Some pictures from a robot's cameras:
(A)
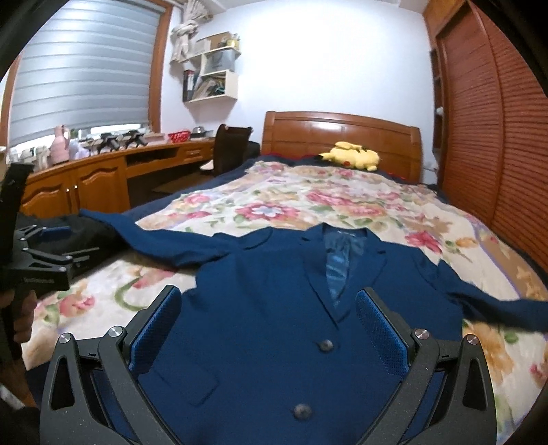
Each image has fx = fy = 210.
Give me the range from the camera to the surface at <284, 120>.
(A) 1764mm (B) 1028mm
A

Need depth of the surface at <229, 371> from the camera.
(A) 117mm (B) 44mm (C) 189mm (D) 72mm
C

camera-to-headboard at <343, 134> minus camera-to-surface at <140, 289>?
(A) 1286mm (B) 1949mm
A

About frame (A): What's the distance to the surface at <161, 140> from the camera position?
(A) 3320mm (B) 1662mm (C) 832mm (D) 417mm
B

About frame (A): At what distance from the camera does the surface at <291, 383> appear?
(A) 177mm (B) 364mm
A

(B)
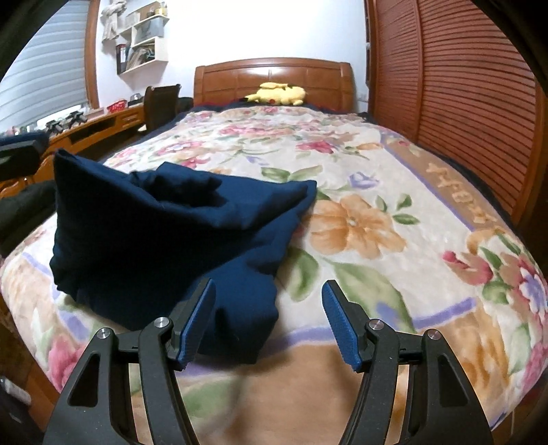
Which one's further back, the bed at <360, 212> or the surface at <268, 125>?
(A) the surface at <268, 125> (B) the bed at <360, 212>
A

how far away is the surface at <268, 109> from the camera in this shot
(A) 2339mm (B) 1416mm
B

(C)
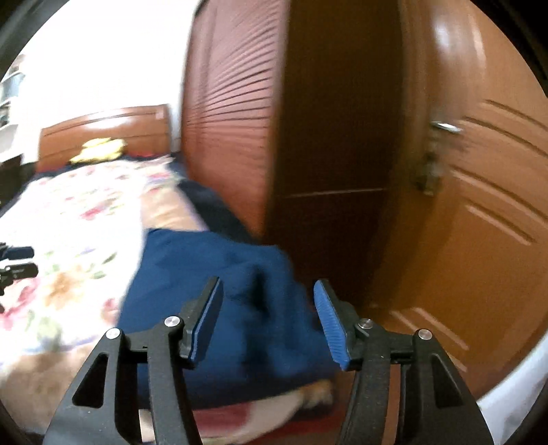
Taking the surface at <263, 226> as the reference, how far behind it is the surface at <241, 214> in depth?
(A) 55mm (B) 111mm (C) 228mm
B

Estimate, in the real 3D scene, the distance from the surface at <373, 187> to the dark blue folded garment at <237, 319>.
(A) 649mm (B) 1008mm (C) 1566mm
A

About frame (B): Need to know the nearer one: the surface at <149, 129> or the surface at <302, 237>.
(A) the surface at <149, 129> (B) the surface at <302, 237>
B

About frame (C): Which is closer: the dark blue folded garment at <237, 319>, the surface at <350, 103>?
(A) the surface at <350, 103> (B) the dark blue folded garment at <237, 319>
B

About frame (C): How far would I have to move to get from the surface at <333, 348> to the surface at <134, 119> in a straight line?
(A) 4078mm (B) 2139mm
B

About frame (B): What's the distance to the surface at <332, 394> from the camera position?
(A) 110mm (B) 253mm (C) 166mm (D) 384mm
A

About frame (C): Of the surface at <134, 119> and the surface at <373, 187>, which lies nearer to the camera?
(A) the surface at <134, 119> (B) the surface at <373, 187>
B

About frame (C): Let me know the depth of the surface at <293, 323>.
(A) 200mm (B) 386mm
A

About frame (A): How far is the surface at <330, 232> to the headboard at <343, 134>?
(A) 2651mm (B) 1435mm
B

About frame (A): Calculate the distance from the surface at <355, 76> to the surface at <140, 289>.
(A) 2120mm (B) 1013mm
A

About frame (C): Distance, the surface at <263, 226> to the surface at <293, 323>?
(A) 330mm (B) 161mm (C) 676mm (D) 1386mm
A

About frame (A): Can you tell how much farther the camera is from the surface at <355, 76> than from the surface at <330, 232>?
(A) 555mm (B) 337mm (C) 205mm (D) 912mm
D

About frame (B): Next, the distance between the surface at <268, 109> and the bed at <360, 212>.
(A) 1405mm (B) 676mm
A

